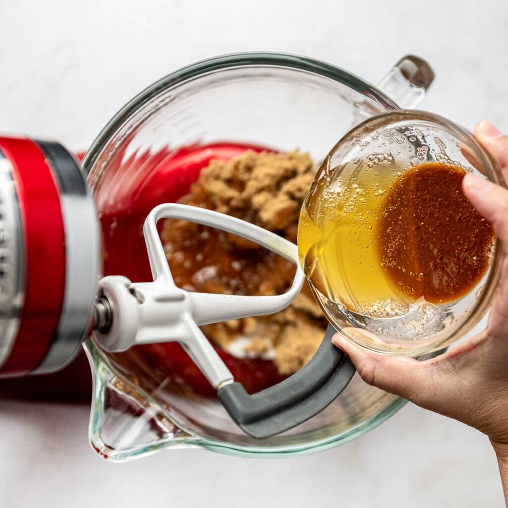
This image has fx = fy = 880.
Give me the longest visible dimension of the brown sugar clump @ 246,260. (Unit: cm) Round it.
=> 13 cm
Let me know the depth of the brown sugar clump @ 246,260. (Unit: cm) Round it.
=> 53 cm
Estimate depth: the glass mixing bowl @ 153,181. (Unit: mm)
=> 532 mm
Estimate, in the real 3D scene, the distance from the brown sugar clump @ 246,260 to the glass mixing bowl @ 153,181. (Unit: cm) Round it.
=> 7 cm
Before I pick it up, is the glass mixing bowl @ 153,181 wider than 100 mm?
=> yes
